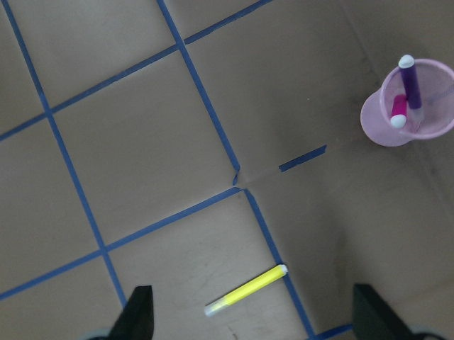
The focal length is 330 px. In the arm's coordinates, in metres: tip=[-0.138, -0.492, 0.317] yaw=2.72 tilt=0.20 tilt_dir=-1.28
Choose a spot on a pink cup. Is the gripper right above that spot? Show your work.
Pink cup: pixel (435, 77)
Where the gripper would land: (267, 221)
Gap right in the picture ~ 0.200 m
Gap up in the picture ~ 0.175 m
Picture right, in the arm's axes = (cos(yaw), sin(yaw)) = (cos(2.72), sin(2.72)) = (-0.912, 0.409)
Picture up, in the arm's axes = (-sin(yaw), cos(yaw)) = (-0.409, -0.912)
Move = gap right * picture right + gap up * picture up = 0.200 * (-0.912, 0.409) + 0.175 * (-0.409, -0.912) = (-0.254, -0.078) m
Goal = tip + move = (-0.138, -0.492) + (-0.254, -0.078) = (-0.392, -0.570) m
Length of the move = sqrt((-0.254)**2 + (-0.078)**2) = 0.266 m
Lined up (within 0.02 m)? 0.266 >= 0.02, so no
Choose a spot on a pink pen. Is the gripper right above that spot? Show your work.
Pink pen: pixel (399, 105)
Where the gripper would land: (267, 221)
Gap right in the picture ~ 0.155 m
Gap up in the picture ~ 0.142 m
Picture right, in the arm's axes = (cos(yaw), sin(yaw)) = (cos(2.72), sin(2.72)) = (-0.912, 0.409)
Picture up, in the arm's axes = (-sin(yaw), cos(yaw)) = (-0.409, -0.912)
Move = gap right * picture right + gap up * picture up = 0.155 * (-0.912, 0.409) + 0.142 * (-0.409, -0.912) = (-0.199, -0.066) m
Goal = tip + move = (-0.138, -0.492) + (-0.199, -0.066) = (-0.337, -0.558) m
Length of the move = sqrt((-0.199)**2 + (-0.066)**2) = 0.210 m
Lined up (within 0.02 m)? 0.210 >= 0.02, so no
